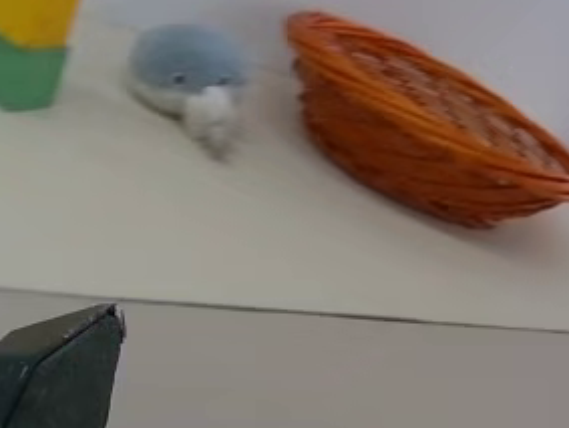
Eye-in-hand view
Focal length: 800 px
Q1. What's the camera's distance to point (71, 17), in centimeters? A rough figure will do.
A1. 45 cm.

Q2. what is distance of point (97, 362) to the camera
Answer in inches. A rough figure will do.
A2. 4 in.

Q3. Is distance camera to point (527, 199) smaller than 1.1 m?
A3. Yes.

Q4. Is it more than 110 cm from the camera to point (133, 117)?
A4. No.

